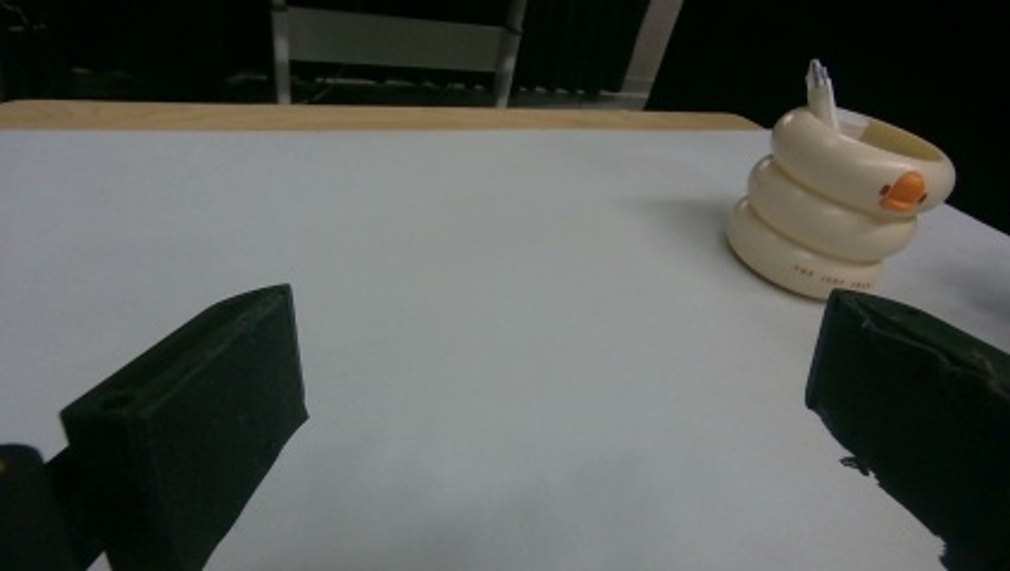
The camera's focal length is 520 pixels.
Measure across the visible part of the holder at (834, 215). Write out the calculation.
Real size ≈ 13.2 cm
Edges: (769, 280), (884, 122)
Size in the image = √((884 - 769)² + (280 - 122)²) = 195 px
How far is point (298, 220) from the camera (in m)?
0.285
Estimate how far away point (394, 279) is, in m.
0.264
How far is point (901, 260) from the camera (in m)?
0.413
